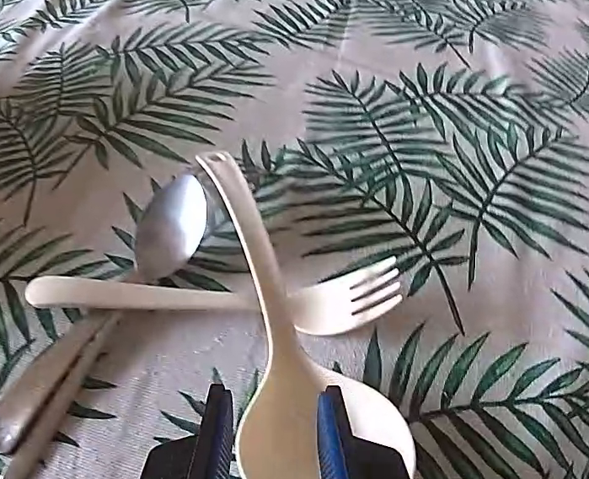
How far back from the lens is the spot at pixel <489, 220>, in millimeters? No need to be exact. Digits only. Answer: 237
Compare the spot at pixel <463, 266> with the spot at pixel <211, 73>: which one is closer to the camera? Answer: spot at pixel <463, 266>
which one closer to camera, the spot at pixel <347, 294> or the spot at pixel <291, 57>? Answer: spot at pixel <347, 294>
